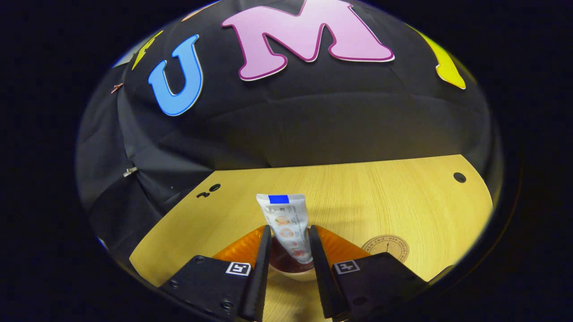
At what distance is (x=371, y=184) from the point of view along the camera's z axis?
1.015ft

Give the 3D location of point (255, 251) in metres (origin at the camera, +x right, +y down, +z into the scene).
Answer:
(-0.025, 0.078, 0.092)

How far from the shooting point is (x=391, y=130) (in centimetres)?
30.7

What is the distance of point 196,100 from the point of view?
33.5cm

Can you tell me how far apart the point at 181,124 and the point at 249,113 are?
11.78 inches

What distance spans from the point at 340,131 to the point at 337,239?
0.32m

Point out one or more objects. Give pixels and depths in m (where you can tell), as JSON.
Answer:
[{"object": "cup", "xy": [291, 268]}, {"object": "coaster", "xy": [388, 247], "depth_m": 0.155}, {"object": "toothpaste", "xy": [286, 226], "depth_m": 0.122}]

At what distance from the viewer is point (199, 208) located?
42.7 cm

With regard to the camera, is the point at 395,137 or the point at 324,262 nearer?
the point at 324,262

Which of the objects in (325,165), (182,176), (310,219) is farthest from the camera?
(182,176)

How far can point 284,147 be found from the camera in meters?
0.43

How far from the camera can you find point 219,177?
59.5cm

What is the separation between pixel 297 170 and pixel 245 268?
414mm

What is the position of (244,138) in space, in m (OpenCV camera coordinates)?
(-0.136, -0.093, 0.436)

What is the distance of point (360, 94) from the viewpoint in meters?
0.27

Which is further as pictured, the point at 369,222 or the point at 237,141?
the point at 237,141

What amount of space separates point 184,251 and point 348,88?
2.061ft

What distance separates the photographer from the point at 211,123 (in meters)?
0.40
